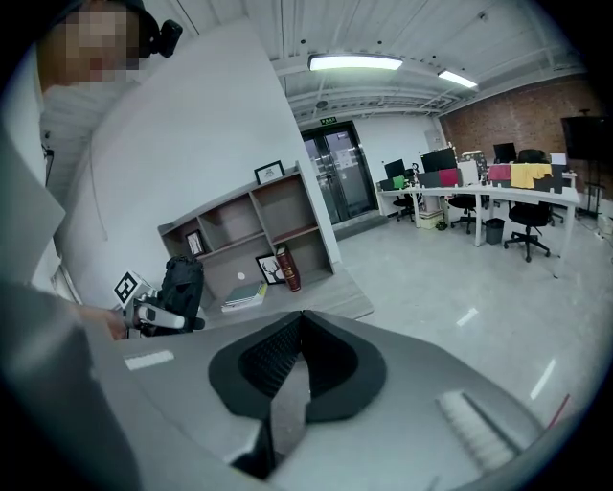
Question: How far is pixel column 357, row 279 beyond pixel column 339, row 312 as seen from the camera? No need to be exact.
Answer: 1.3 m

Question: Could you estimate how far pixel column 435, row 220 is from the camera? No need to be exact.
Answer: 2.1 m

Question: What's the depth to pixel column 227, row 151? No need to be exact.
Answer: 0.7 m

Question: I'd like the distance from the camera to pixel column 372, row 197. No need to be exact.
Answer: 3.5 m

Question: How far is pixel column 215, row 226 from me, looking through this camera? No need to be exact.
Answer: 0.8 m

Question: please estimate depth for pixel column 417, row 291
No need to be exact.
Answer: 1.2 m

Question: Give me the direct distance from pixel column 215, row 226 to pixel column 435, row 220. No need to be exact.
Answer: 3.3 m

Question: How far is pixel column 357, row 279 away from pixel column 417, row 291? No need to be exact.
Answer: 0.8 m

